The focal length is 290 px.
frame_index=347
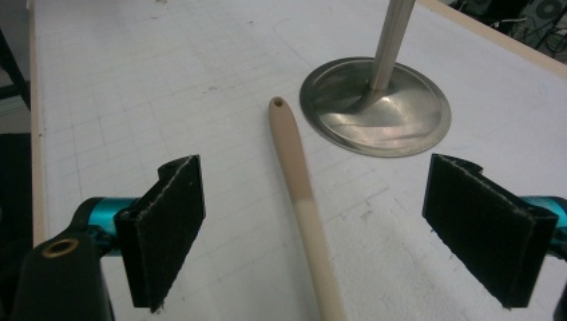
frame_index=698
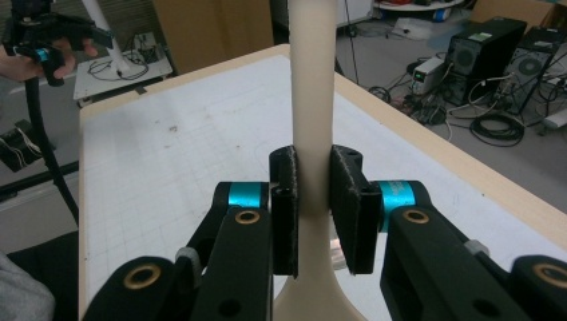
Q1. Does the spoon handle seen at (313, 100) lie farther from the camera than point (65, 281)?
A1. no

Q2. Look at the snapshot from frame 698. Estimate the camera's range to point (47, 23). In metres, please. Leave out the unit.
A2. 0.444

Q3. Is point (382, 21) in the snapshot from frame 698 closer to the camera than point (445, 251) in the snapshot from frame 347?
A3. no

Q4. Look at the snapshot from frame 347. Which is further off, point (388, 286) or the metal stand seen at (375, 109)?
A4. metal stand seen at (375, 109)

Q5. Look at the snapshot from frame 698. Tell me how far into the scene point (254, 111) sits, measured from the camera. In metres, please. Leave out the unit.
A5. 0.595

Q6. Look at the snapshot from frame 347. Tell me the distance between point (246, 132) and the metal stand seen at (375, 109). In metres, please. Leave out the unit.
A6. 0.123

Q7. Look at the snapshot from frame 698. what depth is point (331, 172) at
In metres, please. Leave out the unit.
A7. 0.108

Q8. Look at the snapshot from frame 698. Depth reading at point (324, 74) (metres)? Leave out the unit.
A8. 0.093

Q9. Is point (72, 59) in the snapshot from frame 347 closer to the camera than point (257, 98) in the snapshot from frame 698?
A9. yes

